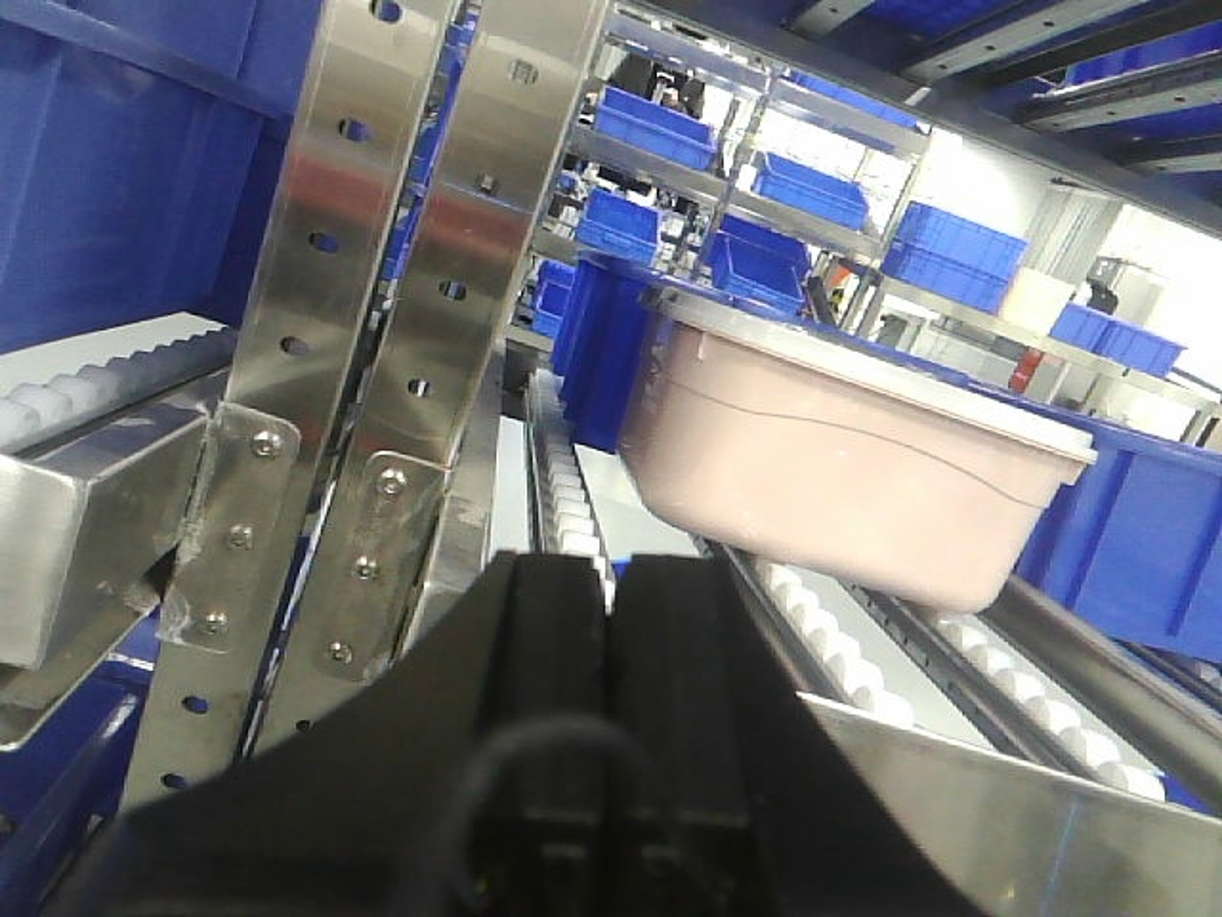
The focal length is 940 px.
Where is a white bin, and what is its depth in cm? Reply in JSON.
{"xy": [842, 469], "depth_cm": 61.3}
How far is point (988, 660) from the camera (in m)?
0.614
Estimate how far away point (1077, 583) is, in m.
0.810
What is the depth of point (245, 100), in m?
0.618
